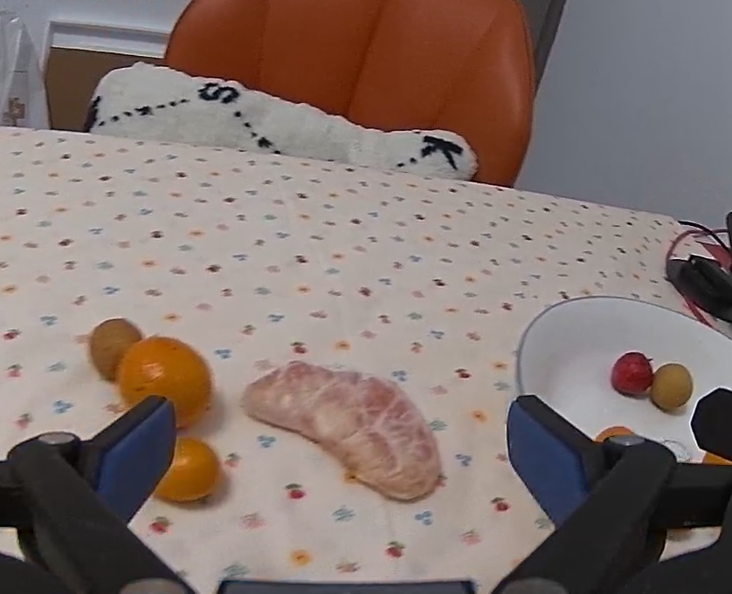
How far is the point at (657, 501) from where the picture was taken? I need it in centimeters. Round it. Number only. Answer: 9
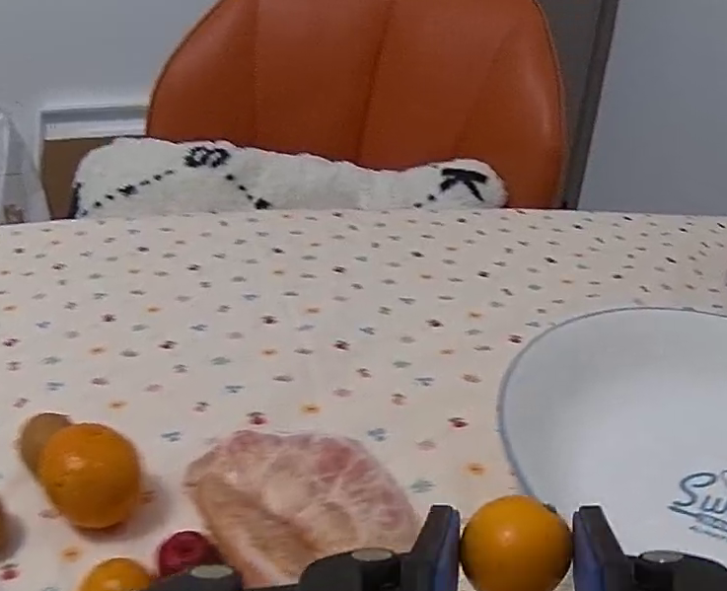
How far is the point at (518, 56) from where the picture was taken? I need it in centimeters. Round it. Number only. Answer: 74
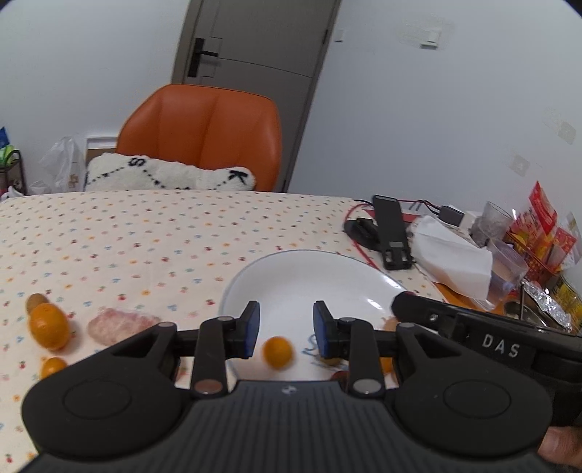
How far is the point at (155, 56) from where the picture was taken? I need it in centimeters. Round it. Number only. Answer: 109
